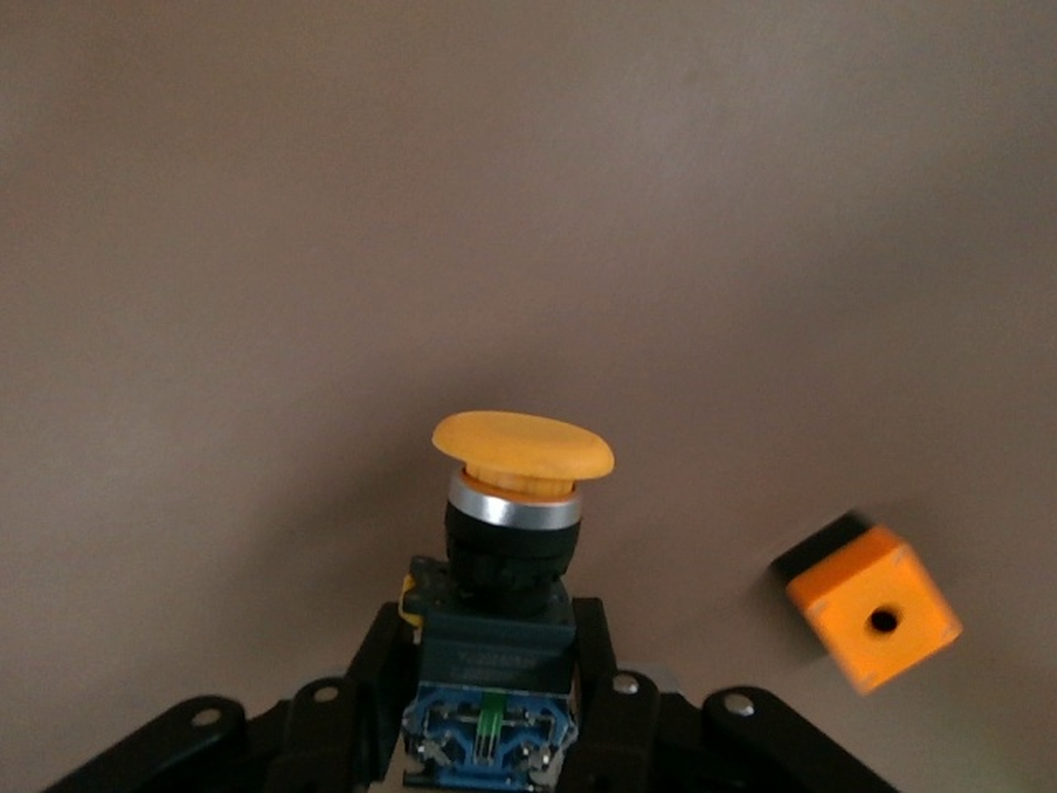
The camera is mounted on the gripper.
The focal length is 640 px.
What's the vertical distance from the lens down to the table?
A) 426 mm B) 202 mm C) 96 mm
A)
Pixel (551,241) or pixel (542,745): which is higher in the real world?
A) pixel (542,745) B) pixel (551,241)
A)
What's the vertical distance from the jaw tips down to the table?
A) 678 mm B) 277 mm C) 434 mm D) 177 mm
B)
